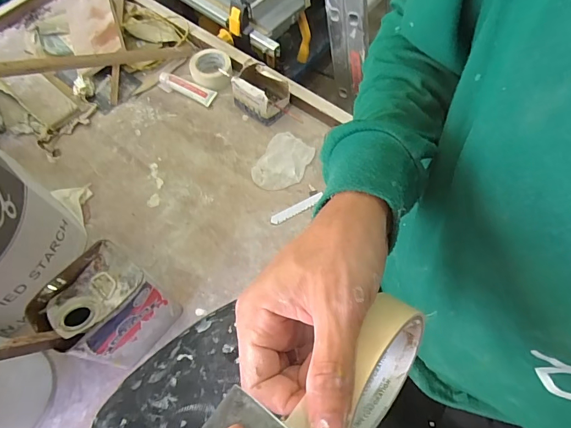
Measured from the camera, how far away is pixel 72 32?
1.07 metres

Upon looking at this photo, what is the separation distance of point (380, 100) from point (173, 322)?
645 millimetres

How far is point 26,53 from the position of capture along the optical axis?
3.412 ft

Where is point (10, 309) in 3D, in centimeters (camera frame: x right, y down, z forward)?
(-49.0, 17.0, 69.7)

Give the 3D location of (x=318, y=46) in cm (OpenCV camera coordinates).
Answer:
(11.8, -60.6, 141.4)

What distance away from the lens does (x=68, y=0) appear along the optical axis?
111.6cm

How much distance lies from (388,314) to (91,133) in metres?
0.95

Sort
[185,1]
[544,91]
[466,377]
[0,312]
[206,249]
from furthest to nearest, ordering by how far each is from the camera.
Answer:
1. [185,1]
2. [206,249]
3. [0,312]
4. [466,377]
5. [544,91]

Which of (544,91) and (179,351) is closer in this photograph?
(544,91)

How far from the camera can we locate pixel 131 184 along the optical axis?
0.92 meters

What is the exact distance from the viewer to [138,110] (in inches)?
39.49

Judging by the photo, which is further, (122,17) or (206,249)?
(122,17)

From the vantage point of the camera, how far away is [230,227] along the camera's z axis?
88.3 cm

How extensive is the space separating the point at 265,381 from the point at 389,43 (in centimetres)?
27.5

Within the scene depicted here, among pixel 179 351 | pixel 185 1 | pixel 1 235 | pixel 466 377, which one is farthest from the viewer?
pixel 185 1

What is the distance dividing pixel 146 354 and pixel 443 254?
631 millimetres

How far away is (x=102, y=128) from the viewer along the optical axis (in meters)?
0.97

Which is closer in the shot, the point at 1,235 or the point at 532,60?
the point at 532,60

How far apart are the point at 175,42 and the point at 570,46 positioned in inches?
42.01

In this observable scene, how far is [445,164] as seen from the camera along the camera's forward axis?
0.930 ft

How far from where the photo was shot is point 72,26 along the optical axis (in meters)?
1.07

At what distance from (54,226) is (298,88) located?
63.8cm

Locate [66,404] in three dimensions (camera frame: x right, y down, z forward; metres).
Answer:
(-0.402, 0.350, 0.719)
